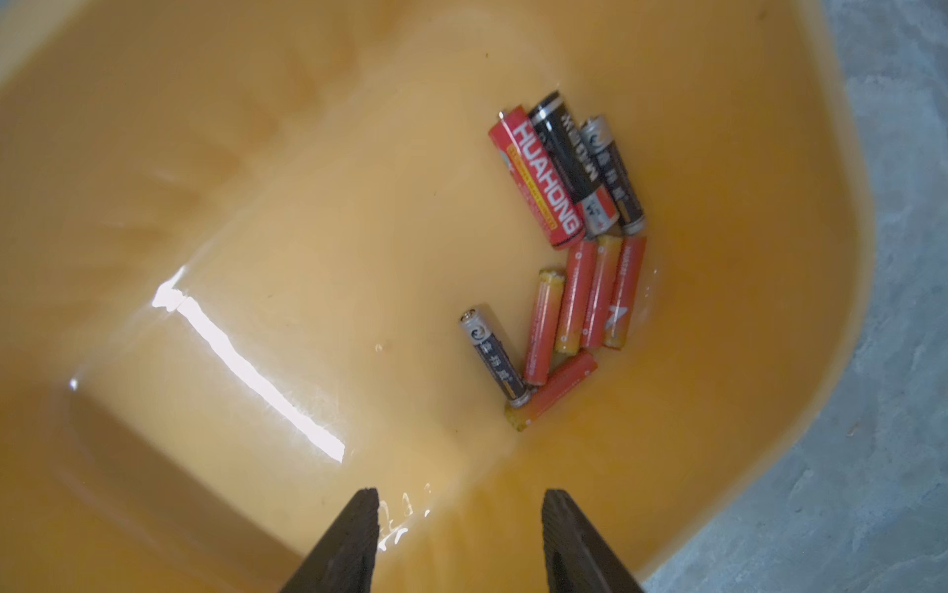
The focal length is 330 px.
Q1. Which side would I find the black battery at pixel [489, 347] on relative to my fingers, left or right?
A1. right

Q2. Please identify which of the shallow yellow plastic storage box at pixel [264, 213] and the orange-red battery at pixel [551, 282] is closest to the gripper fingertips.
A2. orange-red battery

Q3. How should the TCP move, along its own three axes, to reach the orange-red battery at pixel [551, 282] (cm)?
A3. right 3.5, up 3.9, forward 6.0

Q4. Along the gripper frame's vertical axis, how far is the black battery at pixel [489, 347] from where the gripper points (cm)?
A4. up 1.6

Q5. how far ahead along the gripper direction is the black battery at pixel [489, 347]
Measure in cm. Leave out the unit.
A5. 5.2

